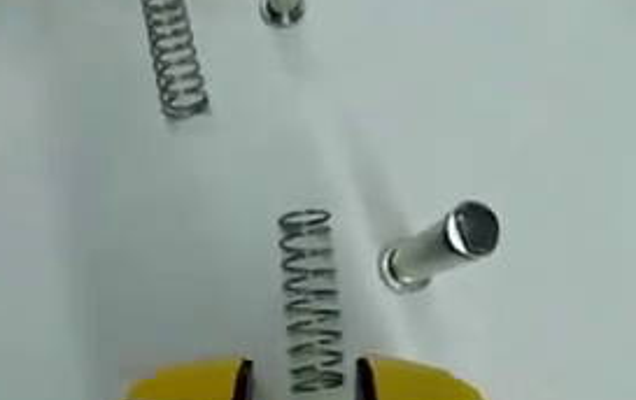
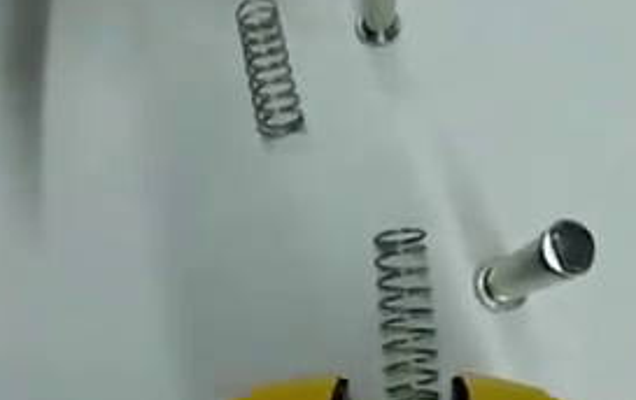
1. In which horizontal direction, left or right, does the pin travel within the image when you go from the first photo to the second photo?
Right
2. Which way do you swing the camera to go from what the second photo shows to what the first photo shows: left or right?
Right
